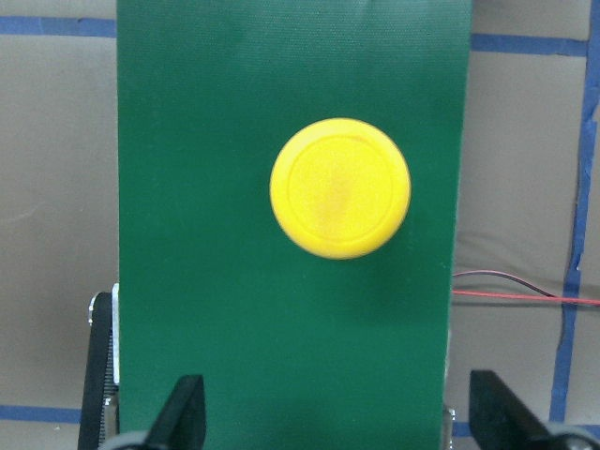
> depth from camera for the surface at (417,119)
Report lengths in millimetres. Format: JSON
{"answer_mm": 184}
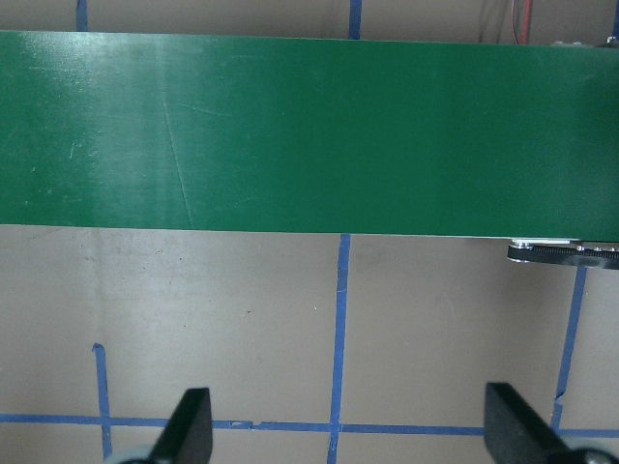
> depth from camera for the surface at (317,227)
Report lengths in millimetres. Format: JSON
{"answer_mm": 359}
